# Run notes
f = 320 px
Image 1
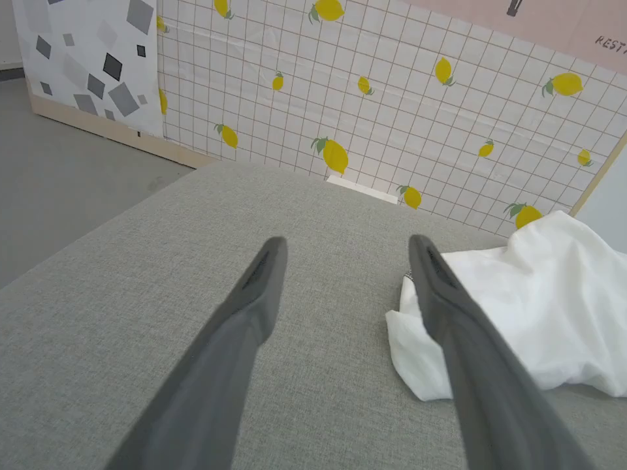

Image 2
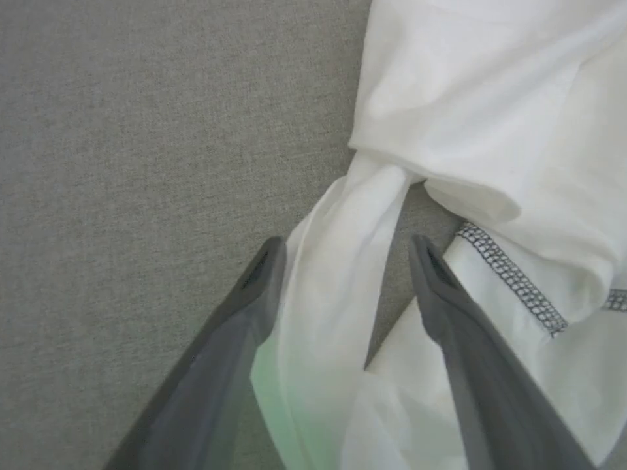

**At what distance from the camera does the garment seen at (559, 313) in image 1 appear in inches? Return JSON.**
{"result_in": 10.1}

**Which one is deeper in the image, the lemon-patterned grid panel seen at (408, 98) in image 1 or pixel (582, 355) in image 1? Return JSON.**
{"result": "lemon-patterned grid panel seen at (408, 98) in image 1"}

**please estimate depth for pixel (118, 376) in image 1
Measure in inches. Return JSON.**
{"result_in": 7.5}

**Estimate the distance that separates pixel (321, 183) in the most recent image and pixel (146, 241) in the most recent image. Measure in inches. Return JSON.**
{"result_in": 3.1}

